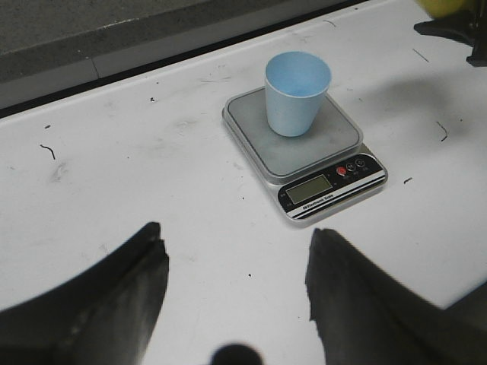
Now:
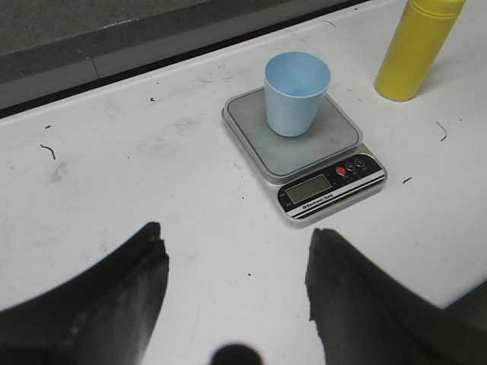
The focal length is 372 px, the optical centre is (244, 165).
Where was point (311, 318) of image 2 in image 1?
[311, 319]
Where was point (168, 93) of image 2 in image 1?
[168, 92]
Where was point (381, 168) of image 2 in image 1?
[382, 168]
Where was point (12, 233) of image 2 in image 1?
[12, 233]
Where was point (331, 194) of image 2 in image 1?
[331, 194]
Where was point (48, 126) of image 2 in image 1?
[48, 126]
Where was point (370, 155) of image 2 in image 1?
[371, 155]
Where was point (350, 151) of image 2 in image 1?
[351, 151]
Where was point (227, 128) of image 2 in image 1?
[227, 128]
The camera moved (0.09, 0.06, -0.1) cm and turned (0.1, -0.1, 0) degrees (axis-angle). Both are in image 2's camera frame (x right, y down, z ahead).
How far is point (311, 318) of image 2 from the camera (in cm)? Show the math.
Match in image 1: (311, 319)
Lens distortion: small
With the camera's turn undone = (311, 319) rotated by (-0.1, 0.1, 0) degrees = (312, 320)
Shift in y = 320 - 318 = 2 px, too small to triangulate
Estimated depth ~ 37.6 cm
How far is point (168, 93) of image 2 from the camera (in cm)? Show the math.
Match in image 1: (168, 92)
Lens distortion: small
With the camera's turn undone = (168, 92) rotated by (-0.1, 0.1, 0) degrees = (169, 93)
Shift in x = 169 - 168 = 1 px, too small to triangulate
Estimated depth ~ 56.5 cm
